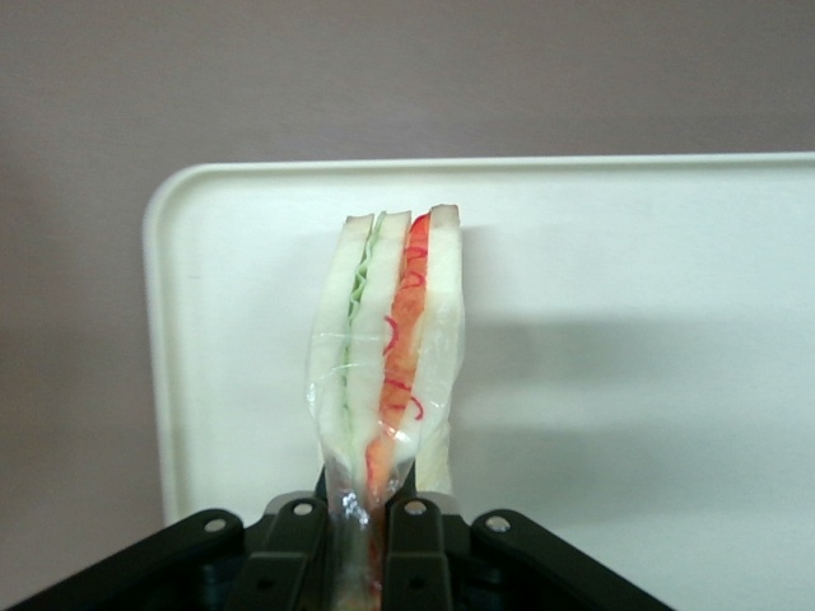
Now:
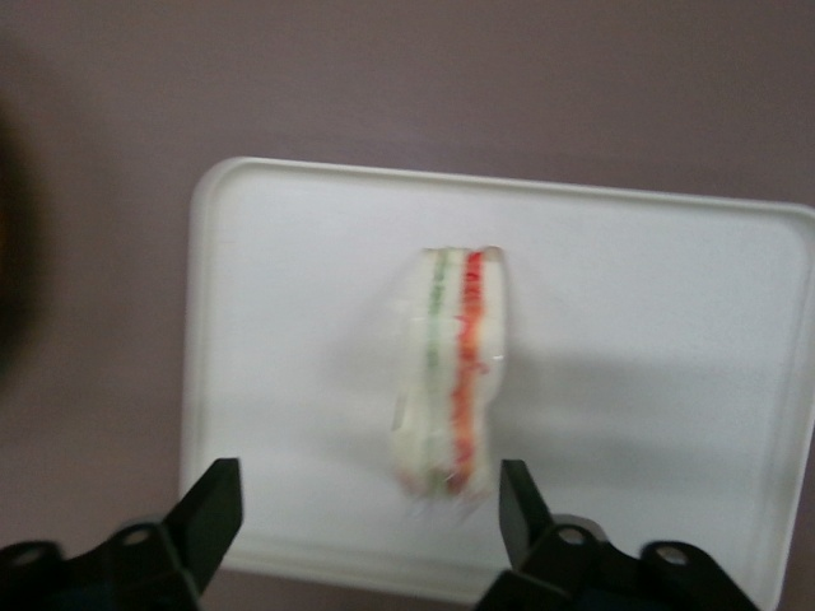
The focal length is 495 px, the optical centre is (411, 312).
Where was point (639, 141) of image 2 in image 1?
[721, 90]
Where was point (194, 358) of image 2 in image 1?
[174, 425]
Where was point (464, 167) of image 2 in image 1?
[492, 148]
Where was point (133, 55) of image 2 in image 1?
[48, 47]
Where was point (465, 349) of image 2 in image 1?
moved
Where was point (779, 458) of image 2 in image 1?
out of view
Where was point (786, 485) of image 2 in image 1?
out of view
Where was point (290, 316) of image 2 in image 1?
[289, 361]
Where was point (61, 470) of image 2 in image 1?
[23, 579]
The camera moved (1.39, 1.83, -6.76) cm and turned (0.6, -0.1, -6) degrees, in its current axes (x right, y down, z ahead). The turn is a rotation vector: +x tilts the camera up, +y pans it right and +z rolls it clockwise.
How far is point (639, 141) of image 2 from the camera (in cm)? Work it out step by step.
Same point in image 1: (721, 90)
Lens distortion: small
With the camera's turn undone = (721, 90) rotated by (-0.6, 0.1, 6) degrees = (742, 129)
Shift in x = 742 − 639 = 103 px
Pixels from centre = 742 − 411 = 331 px
Depth = (focal length × move right − pixels from centre × move ahead) ÷ shift = (495 × 1.39 − 331 × (-6.76)) ÷ 103 = (688.05 − (-2237.56)) ÷ 103 = 2925.61 ÷ 103 = 28.4 cm
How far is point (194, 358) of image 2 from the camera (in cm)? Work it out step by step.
Same point in image 1: (174, 425)
Lens distortion: small
With the camera's turn undone = (174, 425) rotated by (-0.6, 0.1, 6) degrees = (164, 405)
Shift in y = 405 − 358 = 47 px
Pixels from centre = 405 − 312 = 93 px
Depth = (focal length × move down − pixels from centre × move ahead) ÷ shift = (495 × 1.83 − 93 × (-6.76)) ÷ 47 = (905.85 − (-628.68)) ÷ 47 = 1534.53 ÷ 47 = 32.6 cm
